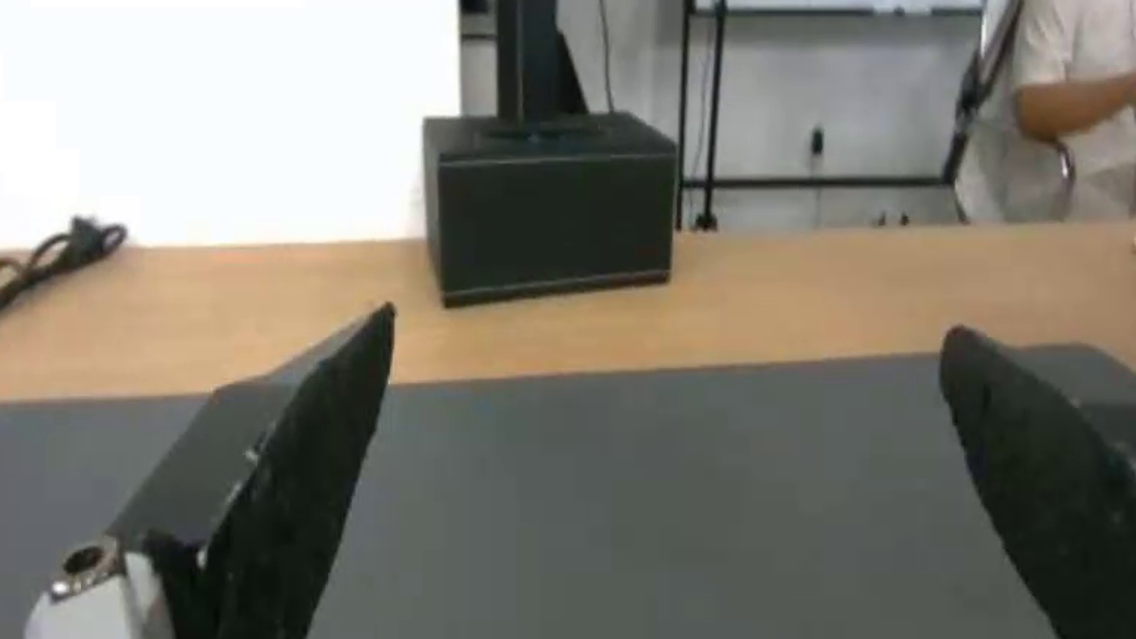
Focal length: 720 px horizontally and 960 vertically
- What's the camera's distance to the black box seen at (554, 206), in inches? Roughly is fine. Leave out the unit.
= 23
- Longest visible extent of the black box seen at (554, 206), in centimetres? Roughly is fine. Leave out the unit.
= 21
